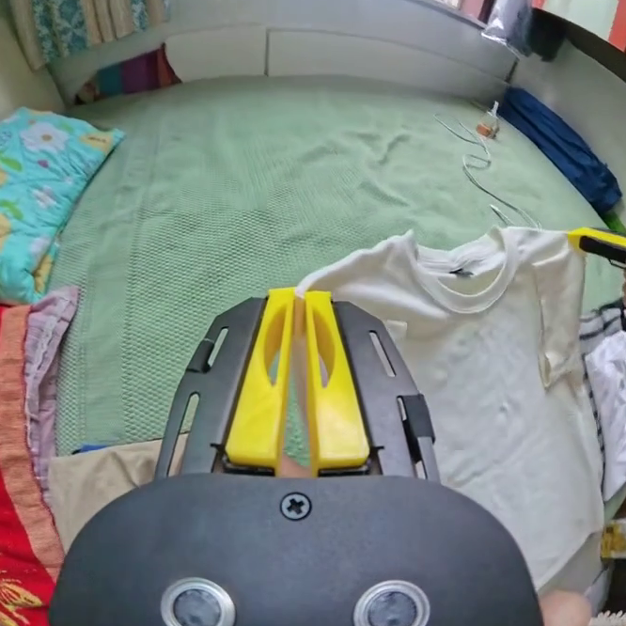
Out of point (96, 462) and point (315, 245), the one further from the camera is point (315, 245).
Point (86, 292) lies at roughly 36.2 centimetres from the camera.
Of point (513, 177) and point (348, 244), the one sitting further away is point (513, 177).
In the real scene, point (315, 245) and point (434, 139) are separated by 70.2 centimetres, point to point.
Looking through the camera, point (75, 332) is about 32.9 centimetres away.
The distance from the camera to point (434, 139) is 74.2 centimetres.
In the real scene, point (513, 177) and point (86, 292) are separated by 126.9 centimetres, point to point.
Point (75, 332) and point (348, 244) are 49.6 centimetres apart.
